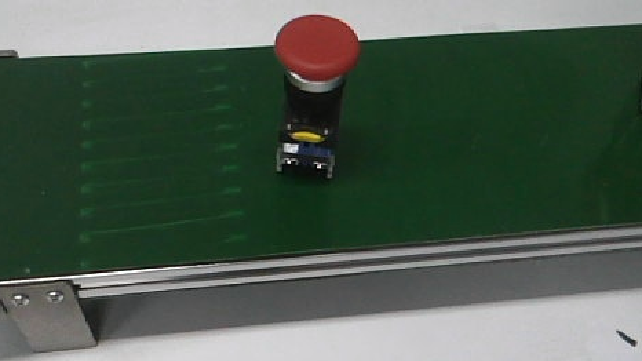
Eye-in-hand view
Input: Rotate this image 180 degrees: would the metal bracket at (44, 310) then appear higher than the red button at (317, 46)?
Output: yes
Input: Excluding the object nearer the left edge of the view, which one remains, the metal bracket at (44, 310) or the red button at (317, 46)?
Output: the red button
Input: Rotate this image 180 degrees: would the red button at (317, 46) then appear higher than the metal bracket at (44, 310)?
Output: no
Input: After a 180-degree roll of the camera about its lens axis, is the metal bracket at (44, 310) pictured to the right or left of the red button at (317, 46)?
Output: right
